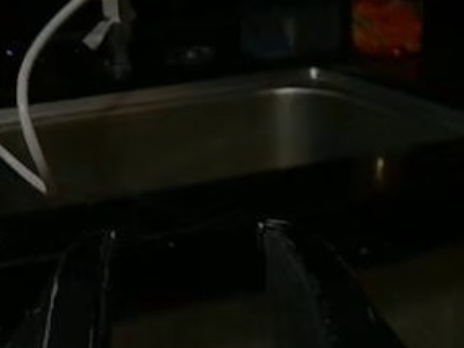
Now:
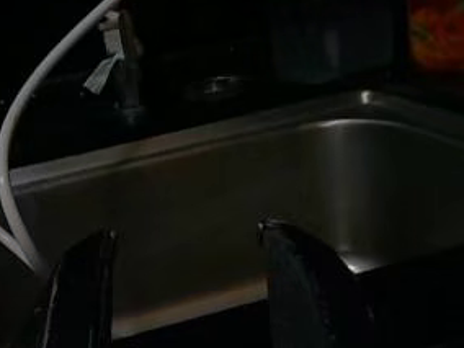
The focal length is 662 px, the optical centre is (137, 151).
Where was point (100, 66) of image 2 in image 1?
[98, 27]
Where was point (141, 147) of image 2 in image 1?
[126, 98]
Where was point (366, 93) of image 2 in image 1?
[314, 70]
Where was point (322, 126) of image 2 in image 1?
[276, 92]
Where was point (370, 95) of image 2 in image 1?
[317, 71]
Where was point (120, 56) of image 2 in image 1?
[115, 20]
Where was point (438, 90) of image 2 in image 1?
[370, 68]
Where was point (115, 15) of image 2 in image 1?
out of view
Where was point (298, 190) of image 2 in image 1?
[252, 144]
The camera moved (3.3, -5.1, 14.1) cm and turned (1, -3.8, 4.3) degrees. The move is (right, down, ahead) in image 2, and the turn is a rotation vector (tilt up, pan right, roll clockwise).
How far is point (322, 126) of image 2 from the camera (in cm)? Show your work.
Same point in image 1: (276, 92)
Lens distortion: small
With the camera's turn undone = (276, 92) rotated by (-1, 3.8, -4.3) degrees = (318, 91)
Shift in y = 91 - 126 = -35 px
Pixels from centre = 91 - 151 = -60 px
Depth = (focal length × move down - pixels from centre × move ahead) / shift = (662 × (-5.1) - (-60) × 14.1) / (-35) = (-3376.2 - (-846)) / (-35) = -2530.2 / (-35) = 72.3 cm
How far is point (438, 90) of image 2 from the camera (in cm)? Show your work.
Same point in image 1: (370, 68)
Lens distortion: small
With the camera's turn undone = (370, 68) rotated by (-1, 3.8, -4.3) degrees = (413, 58)
Shift in y = 58 - 90 = -32 px
Pixels from centre = 58 - 151 = -93 px
Depth = (focal length × move down - pixels from centre × move ahead) / shift = (662 × (-5.1) - (-93) × 14.1) / (-32) = (-3376.2 - (-1311.3)) / (-32) = -2064.9 / (-32) = 64.5 cm
